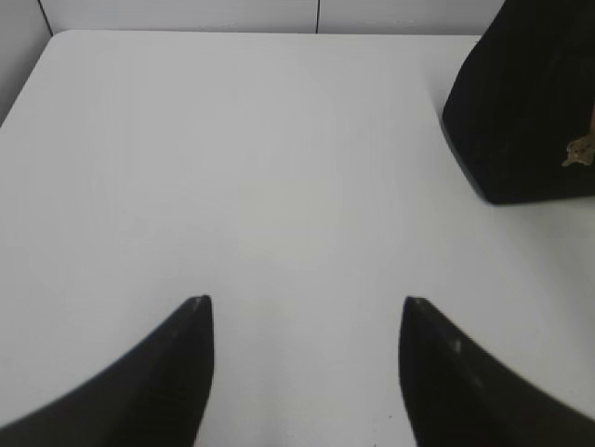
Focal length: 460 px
lateral gap from the gripper to the black bag at (525, 112) (mm; use signs: + is left) = -174
the black bag at (525, 112) axial distance ahead of gripper (mm) = 264
Up/down (gripper camera) from the tool axis to the black bag at (525, 112) = up
